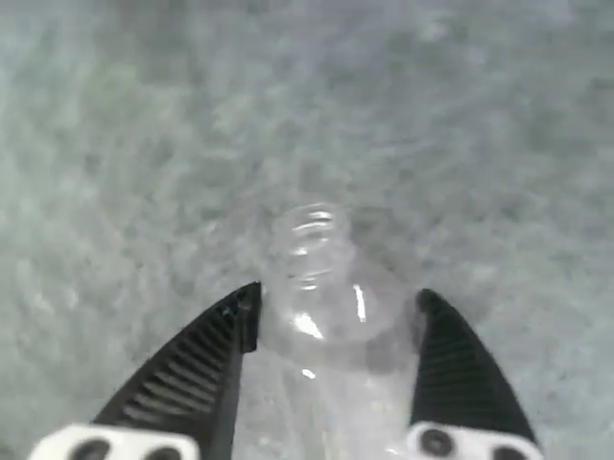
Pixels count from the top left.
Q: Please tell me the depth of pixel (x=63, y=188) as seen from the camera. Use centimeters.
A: 12.6 centimeters
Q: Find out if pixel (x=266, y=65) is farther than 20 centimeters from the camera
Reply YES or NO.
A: NO
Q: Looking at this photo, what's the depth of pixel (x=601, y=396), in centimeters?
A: 15.8 centimeters
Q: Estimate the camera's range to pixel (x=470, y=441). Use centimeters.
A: 7.6 centimeters
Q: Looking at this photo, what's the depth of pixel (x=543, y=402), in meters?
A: 0.159 meters
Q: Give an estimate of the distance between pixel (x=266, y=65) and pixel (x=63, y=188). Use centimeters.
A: 6.9 centimeters
